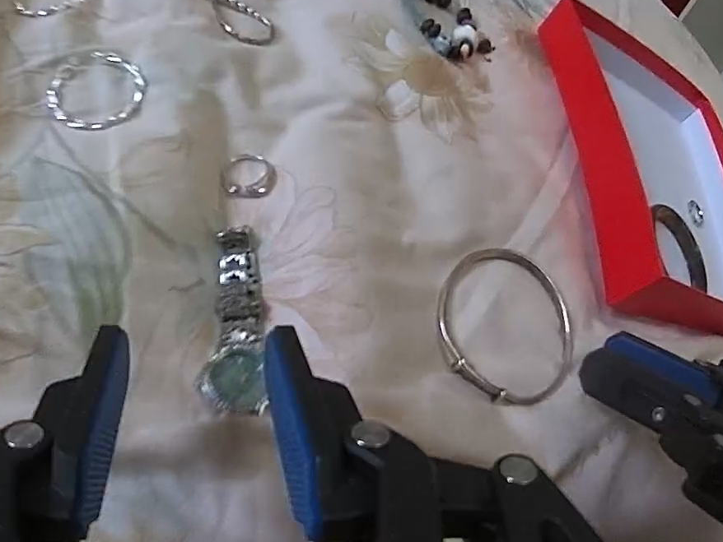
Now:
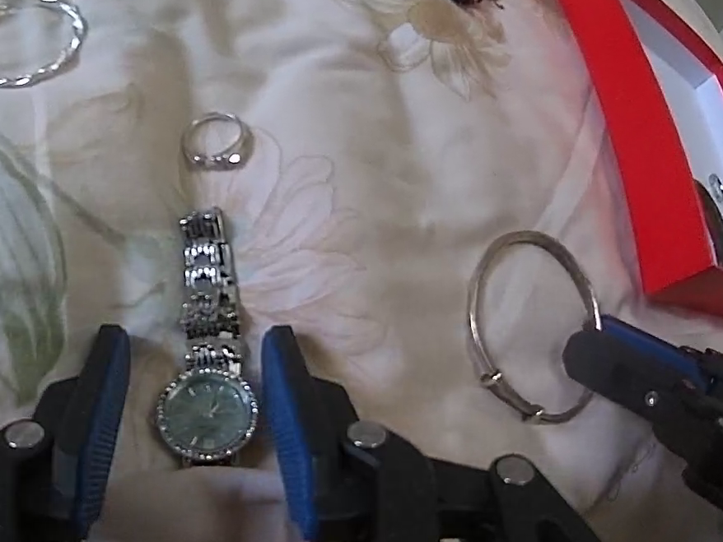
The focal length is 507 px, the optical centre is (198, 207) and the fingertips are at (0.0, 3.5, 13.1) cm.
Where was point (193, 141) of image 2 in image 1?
[230, 175]
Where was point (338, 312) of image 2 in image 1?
[336, 300]
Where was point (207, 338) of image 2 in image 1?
[238, 321]
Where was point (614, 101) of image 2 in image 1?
[586, 139]
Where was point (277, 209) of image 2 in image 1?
[293, 225]
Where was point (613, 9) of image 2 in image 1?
[587, 60]
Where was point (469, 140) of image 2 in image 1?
[449, 176]
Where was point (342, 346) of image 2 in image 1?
[339, 325]
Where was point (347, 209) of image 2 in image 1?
[344, 226]
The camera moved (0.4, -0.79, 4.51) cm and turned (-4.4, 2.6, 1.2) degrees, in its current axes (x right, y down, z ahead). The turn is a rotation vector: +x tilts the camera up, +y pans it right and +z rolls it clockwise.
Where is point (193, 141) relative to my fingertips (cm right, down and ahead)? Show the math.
Match in image 1: (230, 175)
Lens distortion: too large to triangulate
Depth ≈ 14.4 cm
Right of the camera = (x − centre x) × depth ÷ focal length = (193 − 198) × 14.4 ÷ 507 = -0.1 cm
Down from the camera = (y − centre y) × depth ÷ focal length = (141 − 207) × 14.4 ÷ 507 = -1.9 cm
From the fingertips = (right, down, depth) − fingertips = (-0.1, -1.9, 14.4) − (0.0, 3.5, 13.1) = (-0.1, -5.4, 1.3) cm
Between the fingers? no
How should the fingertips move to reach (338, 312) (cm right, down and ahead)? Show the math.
Match in image 1: (336, 300)
Lens distortion: small
Without the rotation = (336, 300) rotated by (4.4, -2.6, -1.2) degrees = (312, 257)
Parallax in y = 257 − 312 = -55 px
Pixels from centre = 257 − 207 = 50 px
Depth = (focal length × move down − pixels from centre × move ahead) ÷ parallax = (507 × (-0.79) − 50 × 4.51) ÷ (-55) = (-400.53 − 225.5) ÷ (-55) = -626.03 ÷ (-55) = 11.4 cm
Right of the camera ≈ 3.3 cm
Down from the camera ≈ 2.5 cm
From the fingertips = (right, down, depth) − fingertips = (3.3, 2.5, 11.4) − (0.0, 3.5, 13.1) = (3.3, -1.0, -1.7) cm
Between the fingers? maybe
